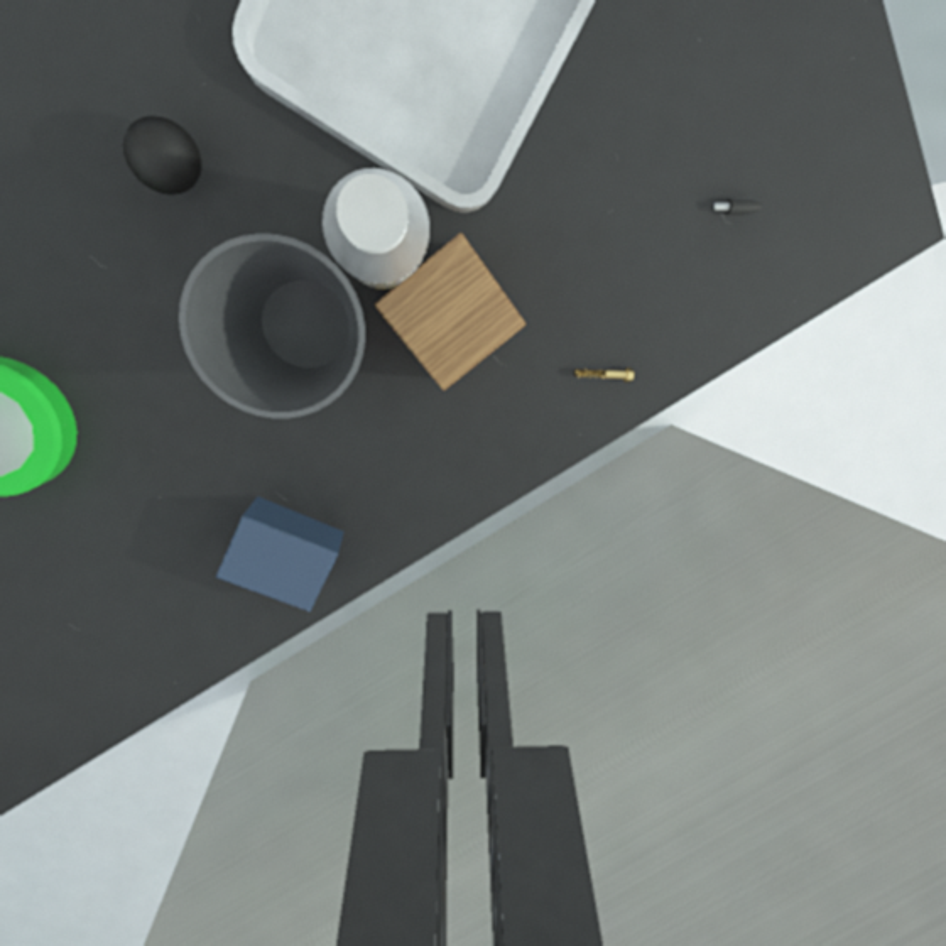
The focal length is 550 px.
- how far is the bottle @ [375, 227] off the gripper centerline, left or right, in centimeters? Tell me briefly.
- The left-right offset of the bottle @ [375, 227] with respect to the end effector is 3.5cm left.
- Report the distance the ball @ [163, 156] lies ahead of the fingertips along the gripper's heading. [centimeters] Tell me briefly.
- The approach depth from the fingertips to the ball @ [163, 156] is about 25.3cm.
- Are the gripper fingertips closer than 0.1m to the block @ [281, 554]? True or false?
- False
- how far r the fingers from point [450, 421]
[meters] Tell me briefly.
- Distance from the claw tips to point [450, 421] is estimated at 0.267m.
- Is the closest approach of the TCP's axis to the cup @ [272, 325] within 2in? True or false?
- False
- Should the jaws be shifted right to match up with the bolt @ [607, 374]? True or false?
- True
